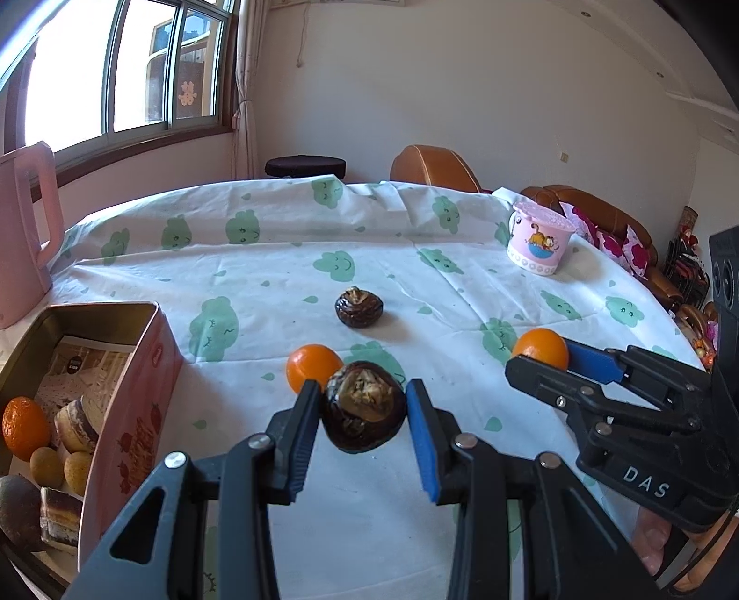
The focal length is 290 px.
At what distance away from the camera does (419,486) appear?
0.125 m

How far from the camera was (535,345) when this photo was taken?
0.441ft

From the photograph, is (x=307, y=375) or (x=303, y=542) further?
(x=307, y=375)

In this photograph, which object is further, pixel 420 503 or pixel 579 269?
pixel 579 269

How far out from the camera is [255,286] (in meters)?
0.251

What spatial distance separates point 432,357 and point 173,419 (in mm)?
184

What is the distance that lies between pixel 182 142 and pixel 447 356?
188.4 centimetres

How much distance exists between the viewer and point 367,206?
1.197 ft

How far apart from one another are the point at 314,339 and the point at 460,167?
135.0 cm

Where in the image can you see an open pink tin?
[137,383]

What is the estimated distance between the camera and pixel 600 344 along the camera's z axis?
24.7 cm

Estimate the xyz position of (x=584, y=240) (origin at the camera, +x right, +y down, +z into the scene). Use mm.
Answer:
(378, -110, 392)

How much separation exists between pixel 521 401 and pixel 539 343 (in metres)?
0.067

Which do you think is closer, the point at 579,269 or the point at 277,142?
the point at 579,269

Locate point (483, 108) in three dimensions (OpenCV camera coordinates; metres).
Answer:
(0.981, -1.662, 1.911)

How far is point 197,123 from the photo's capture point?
1.414 metres

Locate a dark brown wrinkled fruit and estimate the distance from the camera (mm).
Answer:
[364, 407], 104 mm

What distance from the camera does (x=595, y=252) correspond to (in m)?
0.361

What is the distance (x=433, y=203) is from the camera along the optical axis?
404 millimetres
